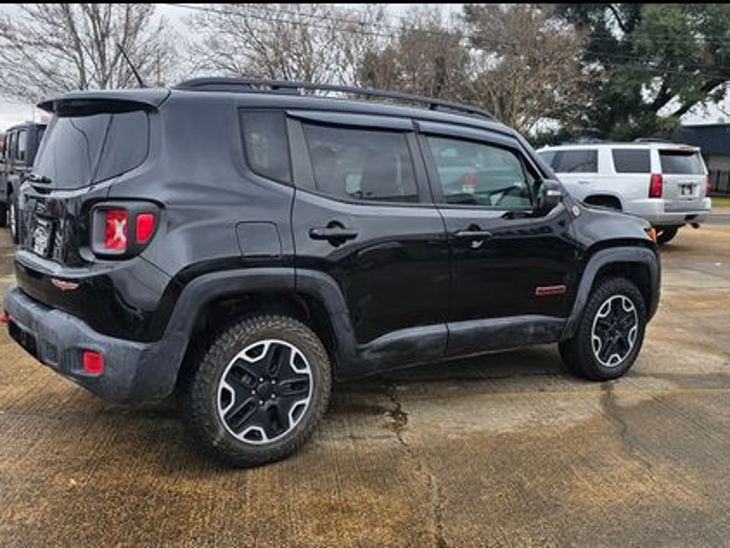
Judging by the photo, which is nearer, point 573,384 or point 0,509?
point 0,509

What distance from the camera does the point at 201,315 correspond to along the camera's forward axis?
364 centimetres

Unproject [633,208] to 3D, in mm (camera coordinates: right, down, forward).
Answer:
(4711, -1149, 12994)

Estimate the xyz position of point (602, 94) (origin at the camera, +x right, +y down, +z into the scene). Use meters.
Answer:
(12.59, -9.49, 39.64)

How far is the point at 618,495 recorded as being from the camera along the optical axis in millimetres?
3559

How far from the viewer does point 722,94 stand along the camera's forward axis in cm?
4105

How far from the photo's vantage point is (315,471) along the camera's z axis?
150 inches

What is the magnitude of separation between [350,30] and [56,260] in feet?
84.8

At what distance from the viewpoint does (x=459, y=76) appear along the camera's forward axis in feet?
100

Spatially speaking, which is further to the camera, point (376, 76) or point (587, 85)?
point (587, 85)

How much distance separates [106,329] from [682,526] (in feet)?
9.13

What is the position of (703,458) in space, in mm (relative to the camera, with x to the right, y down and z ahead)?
(1866, 1020, 4008)

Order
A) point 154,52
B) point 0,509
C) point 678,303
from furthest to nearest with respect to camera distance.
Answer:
1. point 154,52
2. point 678,303
3. point 0,509

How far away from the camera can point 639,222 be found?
5.61 m

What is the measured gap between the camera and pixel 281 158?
3.91 meters

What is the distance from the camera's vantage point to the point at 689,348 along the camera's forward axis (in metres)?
6.46

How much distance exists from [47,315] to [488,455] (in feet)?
7.86

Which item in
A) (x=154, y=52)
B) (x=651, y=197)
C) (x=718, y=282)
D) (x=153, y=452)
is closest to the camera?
(x=153, y=452)

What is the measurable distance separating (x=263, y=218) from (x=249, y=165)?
0.29 meters

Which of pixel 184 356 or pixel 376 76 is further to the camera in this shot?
pixel 376 76

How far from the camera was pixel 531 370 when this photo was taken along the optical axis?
5.66 metres

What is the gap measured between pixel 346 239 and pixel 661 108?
42.2 m

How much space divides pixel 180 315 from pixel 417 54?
27726 mm
